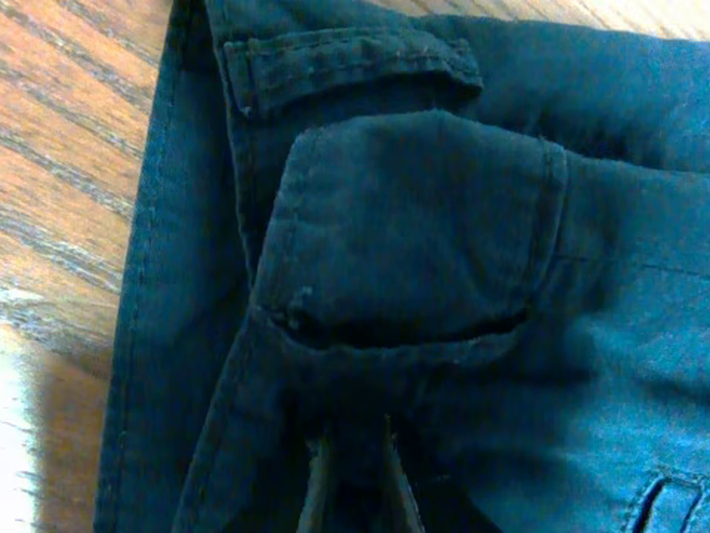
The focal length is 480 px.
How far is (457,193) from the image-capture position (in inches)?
4.17

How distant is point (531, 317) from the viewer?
0.385 feet

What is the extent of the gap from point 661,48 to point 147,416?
0.553ft

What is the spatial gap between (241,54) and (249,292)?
0.046 meters

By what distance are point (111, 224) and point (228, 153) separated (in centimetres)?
2.5

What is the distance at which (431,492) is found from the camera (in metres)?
0.062

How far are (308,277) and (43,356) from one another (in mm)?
48

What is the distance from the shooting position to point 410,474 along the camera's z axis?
67 mm

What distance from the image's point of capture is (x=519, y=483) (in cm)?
11.5

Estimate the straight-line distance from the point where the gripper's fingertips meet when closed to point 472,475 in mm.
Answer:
35

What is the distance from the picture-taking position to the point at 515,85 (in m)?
0.123

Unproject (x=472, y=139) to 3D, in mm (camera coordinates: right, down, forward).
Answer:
(26, -28, 106)

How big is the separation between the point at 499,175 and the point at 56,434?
102 millimetres

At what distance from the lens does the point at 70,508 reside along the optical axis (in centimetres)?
8.4

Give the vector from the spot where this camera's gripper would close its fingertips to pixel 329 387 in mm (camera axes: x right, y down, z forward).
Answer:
(-4, -10, 1)

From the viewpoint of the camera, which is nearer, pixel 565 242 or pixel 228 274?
pixel 228 274

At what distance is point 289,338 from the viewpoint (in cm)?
9.3

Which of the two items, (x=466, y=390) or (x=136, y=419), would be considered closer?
(x=136, y=419)

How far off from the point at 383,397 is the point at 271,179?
51 mm

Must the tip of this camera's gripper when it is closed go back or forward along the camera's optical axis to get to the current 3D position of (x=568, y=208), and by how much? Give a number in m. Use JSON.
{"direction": "forward", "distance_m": 0.023}

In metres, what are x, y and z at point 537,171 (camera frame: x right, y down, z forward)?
(0.043, -0.022, 0.112)

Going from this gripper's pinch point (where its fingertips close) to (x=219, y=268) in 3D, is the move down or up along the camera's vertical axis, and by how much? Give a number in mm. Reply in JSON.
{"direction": "up", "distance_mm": 34}

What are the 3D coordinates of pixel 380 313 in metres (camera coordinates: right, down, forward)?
(0.005, 0.010, 0.098)

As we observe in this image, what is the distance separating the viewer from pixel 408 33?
4.17 inches
